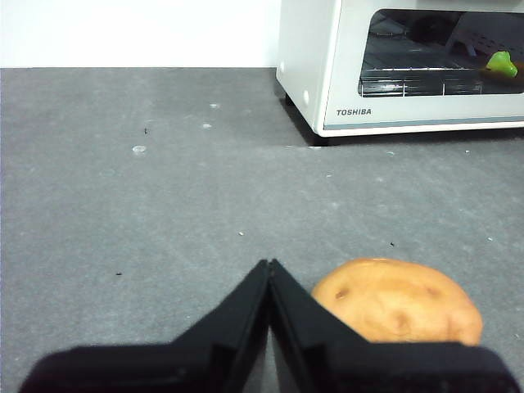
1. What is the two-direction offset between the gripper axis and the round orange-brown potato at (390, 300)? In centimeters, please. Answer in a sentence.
In the tool frame, pointing the fingers straight at the round orange-brown potato at (390, 300) calls for a shift of 6.1 centimeters to the right and 4.5 centimeters down.
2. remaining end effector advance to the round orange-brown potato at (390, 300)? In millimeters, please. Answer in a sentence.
The forward offset of the round orange-brown potato at (390, 300) from the gripper's fingertips along the gripper's axis is 55 millimeters.
